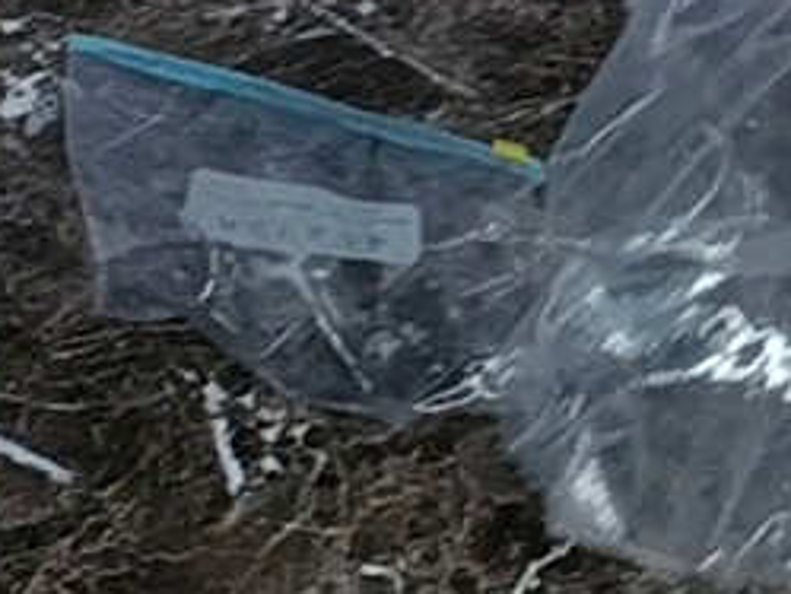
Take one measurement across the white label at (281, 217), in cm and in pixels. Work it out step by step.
True size: about 8.9 cm
Opposite edges: (186, 202), (421, 241)
Size in pixels = sqrt((421 - 186)^2 + (241 - 202)^2) = 238 px
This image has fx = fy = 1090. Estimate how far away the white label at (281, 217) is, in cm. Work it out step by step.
Distance = focal length * true size / size in pixels = 1090 * 8.9 / 238 = 40.8 cm
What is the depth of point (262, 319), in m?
0.371
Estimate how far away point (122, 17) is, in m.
0.406
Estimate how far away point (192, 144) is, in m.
0.392
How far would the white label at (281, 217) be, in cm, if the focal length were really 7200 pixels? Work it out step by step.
Distance = focal length * true size / size in pixels = 7200 * 8.9 / 238 = 269.2 cm
